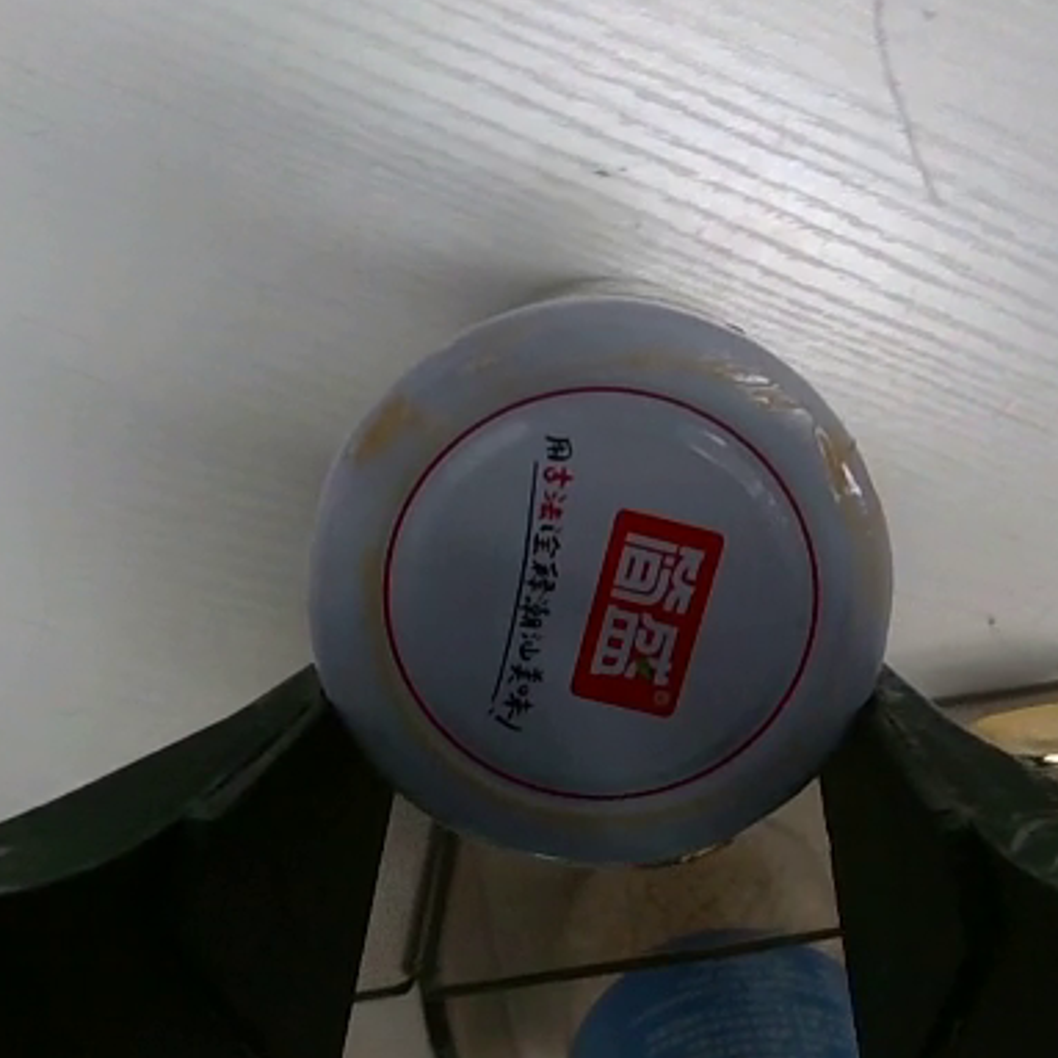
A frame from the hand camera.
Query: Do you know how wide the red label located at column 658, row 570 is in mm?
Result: Probably around 11 millimeters.
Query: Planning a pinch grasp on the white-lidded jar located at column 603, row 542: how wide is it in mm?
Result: I'd estimate 62 millimeters.
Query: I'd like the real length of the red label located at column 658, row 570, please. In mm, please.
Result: Estimated 21 millimeters.
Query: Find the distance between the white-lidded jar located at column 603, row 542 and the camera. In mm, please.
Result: Roughly 114 millimeters from the viewpoint.
